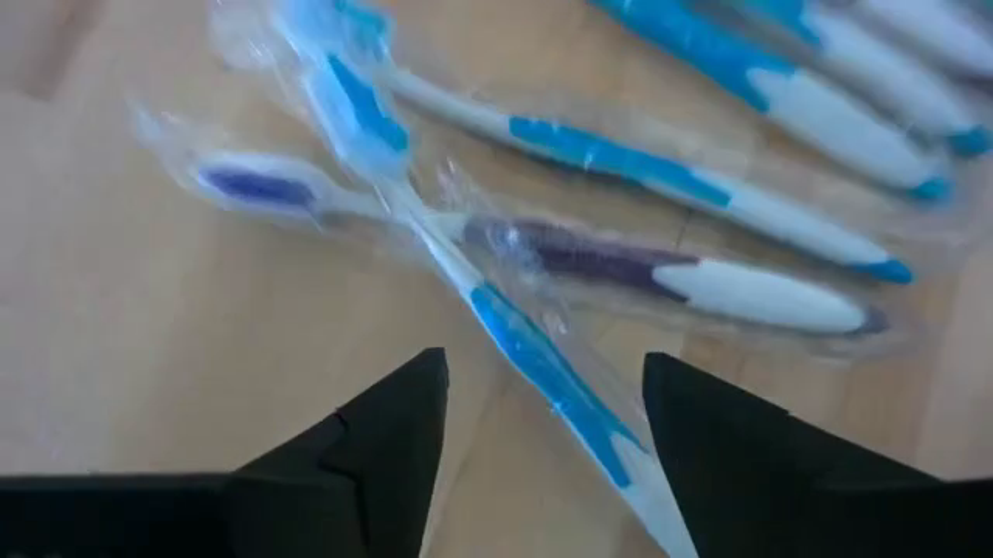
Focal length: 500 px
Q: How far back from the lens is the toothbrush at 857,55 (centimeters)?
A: 14.5
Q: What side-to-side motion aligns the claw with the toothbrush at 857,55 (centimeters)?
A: right: 9.4
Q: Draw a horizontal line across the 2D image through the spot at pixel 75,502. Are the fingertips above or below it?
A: above
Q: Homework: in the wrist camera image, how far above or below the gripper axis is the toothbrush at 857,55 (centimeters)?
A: up: 6.9
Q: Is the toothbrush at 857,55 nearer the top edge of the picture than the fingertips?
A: yes
